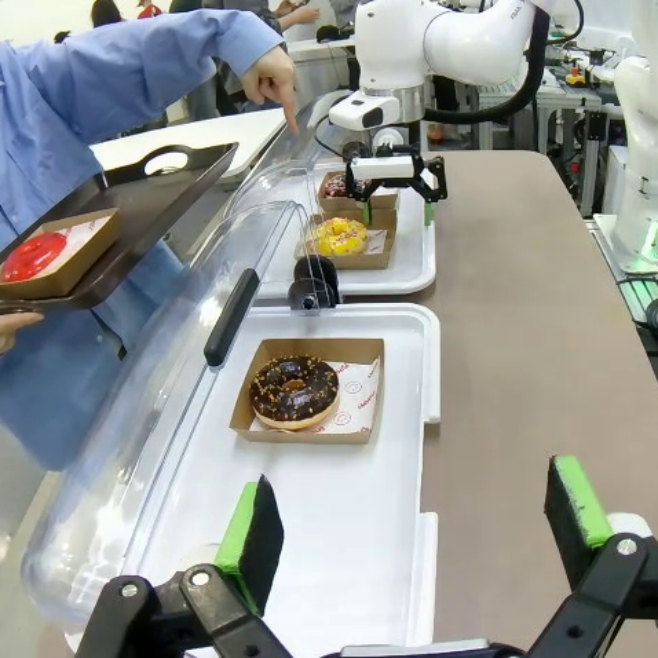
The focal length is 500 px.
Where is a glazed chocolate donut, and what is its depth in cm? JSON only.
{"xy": [292, 393], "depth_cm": 49.8}
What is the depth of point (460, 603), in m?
0.349
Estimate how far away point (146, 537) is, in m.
0.411
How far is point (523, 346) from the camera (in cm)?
56.3
